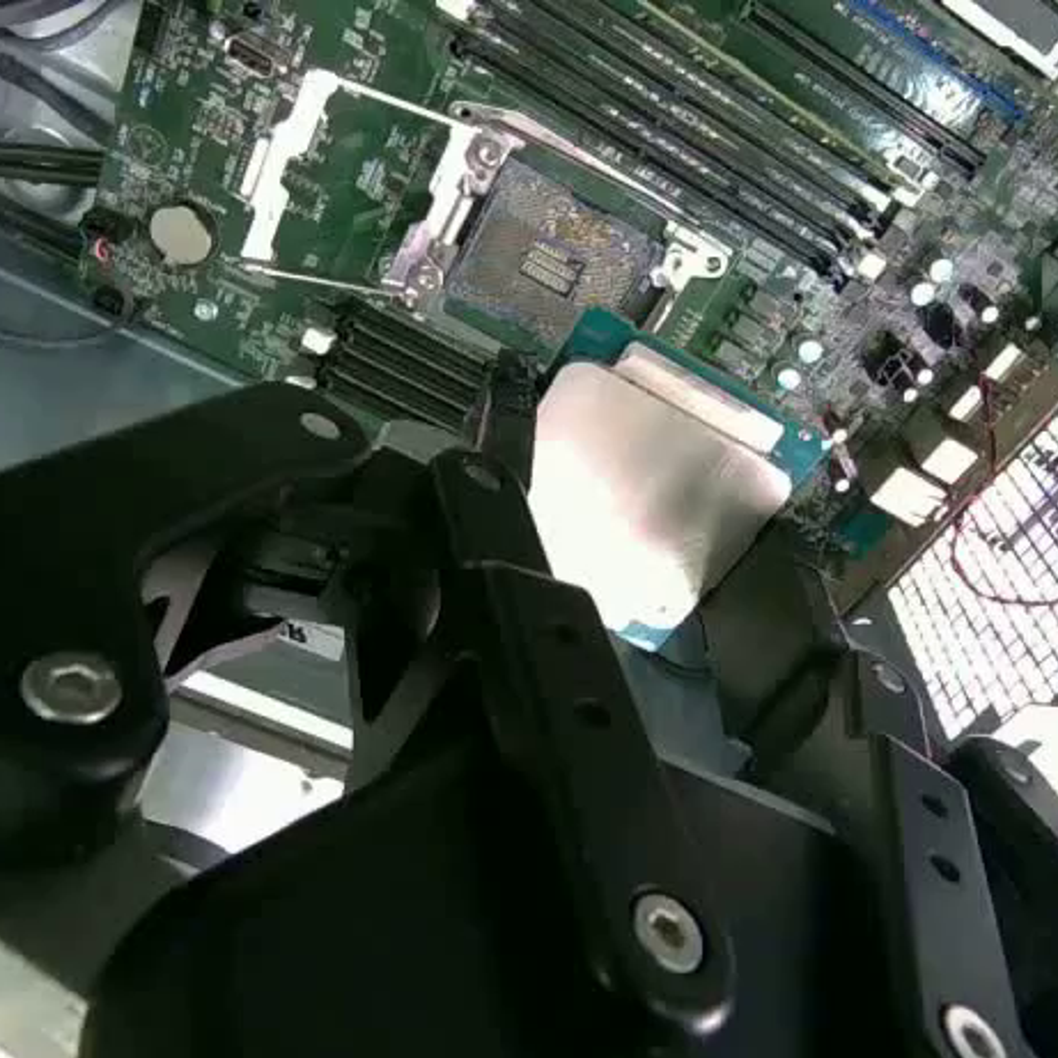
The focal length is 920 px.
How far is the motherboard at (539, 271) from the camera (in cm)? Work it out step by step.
Physical size ≈ 32.9 cm
Endpoints: (81, 271), (1040, 271)
Size in the image = 1040 - 81 = 959 px
Depth = focal length · physical size / size in the image = 920 · 32.9 / 959 = 31.6 cm
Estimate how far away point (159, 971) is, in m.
0.052
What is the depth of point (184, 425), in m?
0.092
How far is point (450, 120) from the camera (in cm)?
27.1
